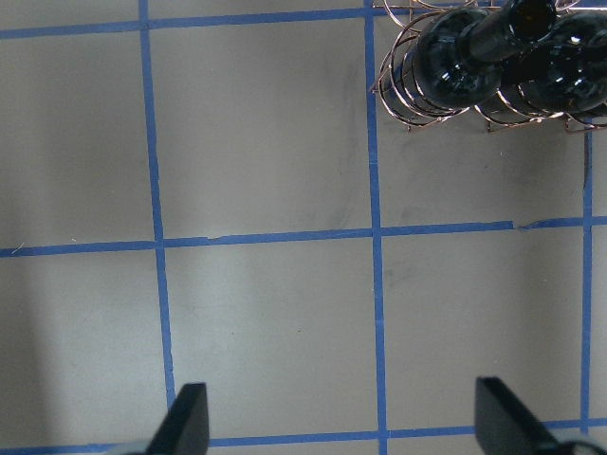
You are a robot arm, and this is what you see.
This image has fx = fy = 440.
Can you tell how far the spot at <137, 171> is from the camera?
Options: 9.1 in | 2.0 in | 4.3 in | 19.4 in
19.4 in
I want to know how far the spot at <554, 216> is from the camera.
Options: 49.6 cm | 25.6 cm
49.6 cm
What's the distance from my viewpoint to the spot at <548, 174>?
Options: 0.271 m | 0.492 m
0.492 m
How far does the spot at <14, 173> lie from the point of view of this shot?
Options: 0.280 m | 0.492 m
0.492 m
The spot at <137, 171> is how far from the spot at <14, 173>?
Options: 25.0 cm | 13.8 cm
13.8 cm
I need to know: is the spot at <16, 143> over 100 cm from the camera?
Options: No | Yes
No
